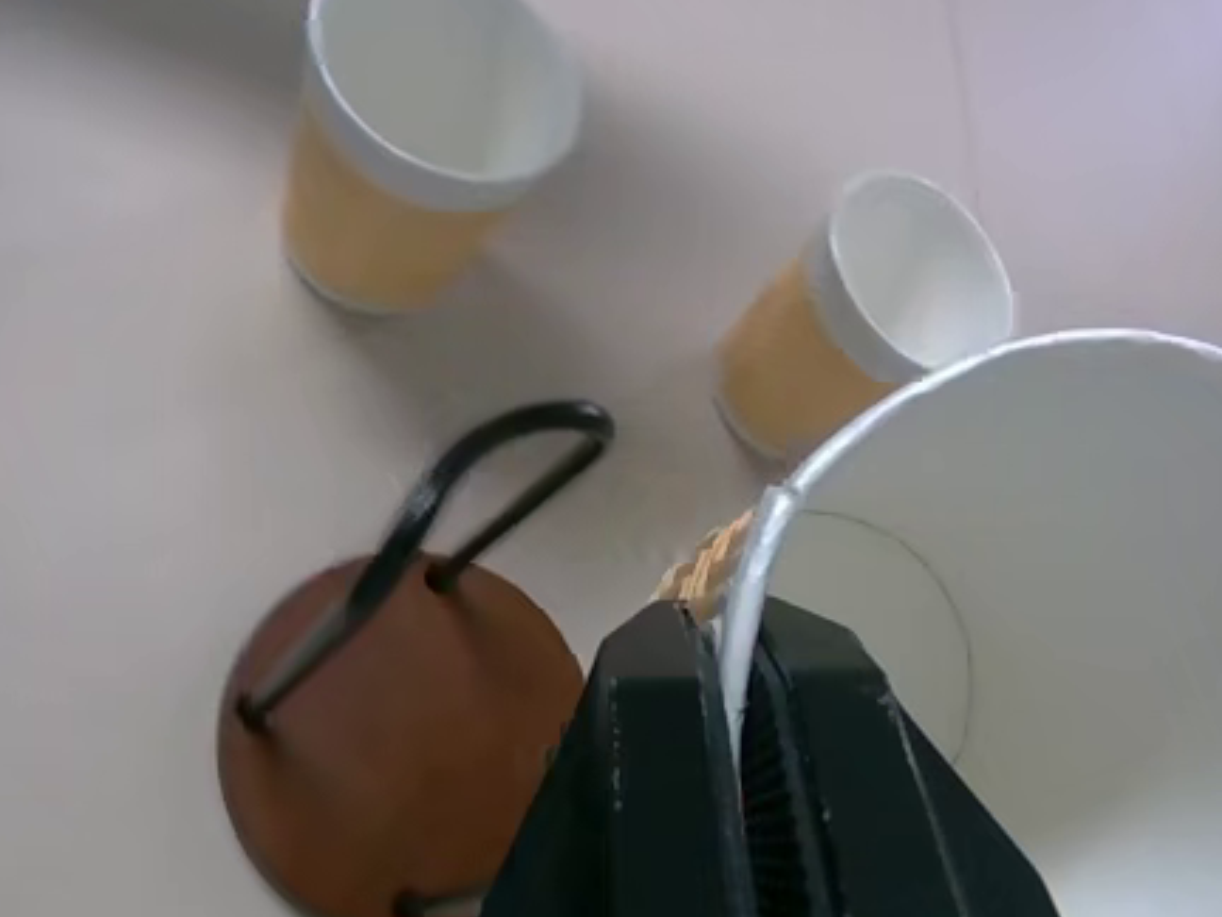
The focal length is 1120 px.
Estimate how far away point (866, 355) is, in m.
0.33
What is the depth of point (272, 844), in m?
0.27
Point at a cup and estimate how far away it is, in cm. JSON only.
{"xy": [439, 108], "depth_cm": 32.4}
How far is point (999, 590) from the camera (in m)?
0.14
